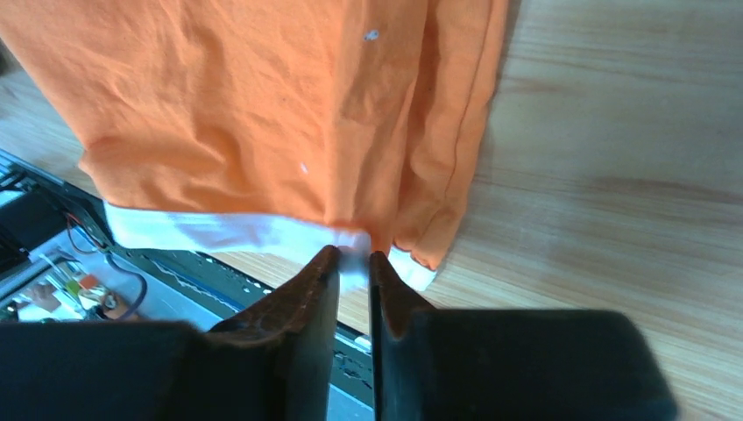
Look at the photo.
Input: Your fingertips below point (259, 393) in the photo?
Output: No
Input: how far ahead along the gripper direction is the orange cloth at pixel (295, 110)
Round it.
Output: 3 centimeters
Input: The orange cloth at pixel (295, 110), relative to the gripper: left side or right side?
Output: Left
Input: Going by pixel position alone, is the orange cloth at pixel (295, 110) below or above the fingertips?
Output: Above
